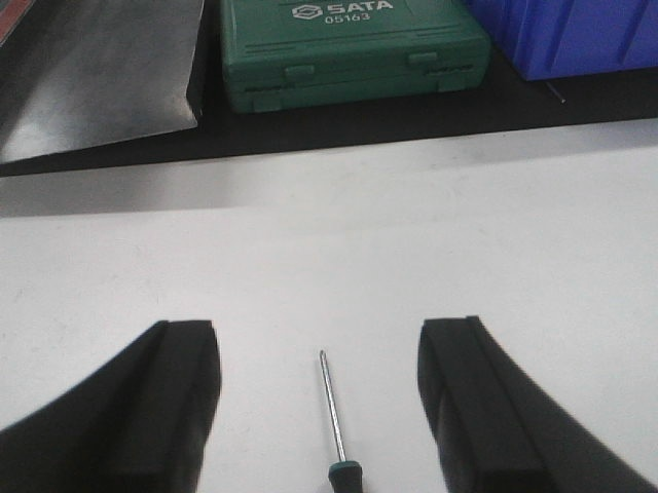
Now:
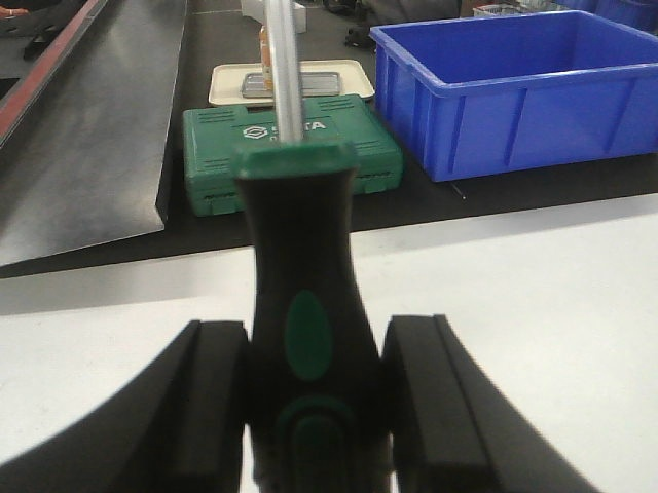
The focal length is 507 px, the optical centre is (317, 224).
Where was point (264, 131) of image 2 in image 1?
[318, 11]
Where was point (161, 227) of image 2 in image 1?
[194, 124]
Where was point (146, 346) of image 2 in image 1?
[177, 261]
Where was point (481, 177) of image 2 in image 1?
[585, 76]
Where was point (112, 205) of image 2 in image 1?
[138, 96]
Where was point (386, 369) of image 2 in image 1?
on the gripper
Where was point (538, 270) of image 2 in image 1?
[653, 195]
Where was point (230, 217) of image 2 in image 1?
[275, 115]
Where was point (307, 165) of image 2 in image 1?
moved
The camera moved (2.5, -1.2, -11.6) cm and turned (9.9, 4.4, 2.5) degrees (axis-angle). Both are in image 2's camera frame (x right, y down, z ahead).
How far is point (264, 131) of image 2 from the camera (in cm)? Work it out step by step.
Same point in image 1: (318, 11)
Lens distortion: small
Corrected for the turn = (318, 11) rotated by (-9.9, -4.4, -2.5) degrees = (273, 108)
Shift in y = 108 - 131 = -23 px
Pixels from centre = 108 - 224 = -116 px
Depth = (focal length · move down - pixels from centre · move ahead) / shift = (507 · (-1.2) - (-116) · (-11.6)) / (-23) = (-608.4 - 1345.6) / (-23) = -1954 / (-23) = 85.0 cm
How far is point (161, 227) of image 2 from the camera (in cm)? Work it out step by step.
Same point in image 1: (194, 124)
Lens distortion: small
Corrected for the turn = (194, 124) rotated by (-9.9, -4.4, -2.5) degrees = (152, 218)
Shift in x = 152 - 161 = -9 px, too small to triangulate
Depth by eye ≈ 67.5 cm
